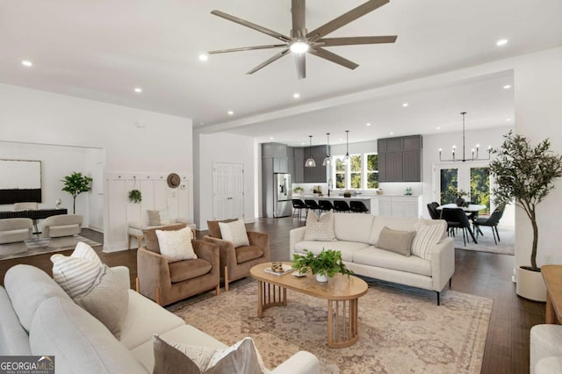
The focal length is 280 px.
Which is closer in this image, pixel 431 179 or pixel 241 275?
pixel 241 275

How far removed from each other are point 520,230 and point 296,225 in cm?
627

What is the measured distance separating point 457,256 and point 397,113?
3409 mm

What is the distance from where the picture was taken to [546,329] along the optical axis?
6.10 feet

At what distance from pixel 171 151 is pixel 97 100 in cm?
186

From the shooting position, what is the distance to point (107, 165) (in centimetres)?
595

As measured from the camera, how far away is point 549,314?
2.19 metres

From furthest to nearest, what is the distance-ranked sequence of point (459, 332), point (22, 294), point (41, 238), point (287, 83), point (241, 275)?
point (41, 238), point (287, 83), point (241, 275), point (459, 332), point (22, 294)

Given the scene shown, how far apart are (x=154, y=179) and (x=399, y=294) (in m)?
5.66

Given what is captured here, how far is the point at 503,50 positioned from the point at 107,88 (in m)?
6.07

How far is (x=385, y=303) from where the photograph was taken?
11.0 feet

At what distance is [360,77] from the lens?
4543 mm

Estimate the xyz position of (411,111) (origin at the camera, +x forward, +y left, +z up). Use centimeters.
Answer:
(654, -302, 174)

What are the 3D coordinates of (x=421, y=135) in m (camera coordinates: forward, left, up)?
(9.57, -4.74, 1.74)

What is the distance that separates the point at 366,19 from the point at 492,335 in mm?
3302

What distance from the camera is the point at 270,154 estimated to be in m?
11.3

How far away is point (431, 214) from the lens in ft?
22.3

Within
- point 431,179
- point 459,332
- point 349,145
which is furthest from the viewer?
point 349,145

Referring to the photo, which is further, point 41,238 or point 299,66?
point 41,238

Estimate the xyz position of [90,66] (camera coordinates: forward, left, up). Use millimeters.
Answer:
(4051, 2735, 1729)

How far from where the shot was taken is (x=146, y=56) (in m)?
3.74

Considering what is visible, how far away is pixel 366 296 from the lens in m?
3.55

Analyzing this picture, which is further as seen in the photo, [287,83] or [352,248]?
[287,83]
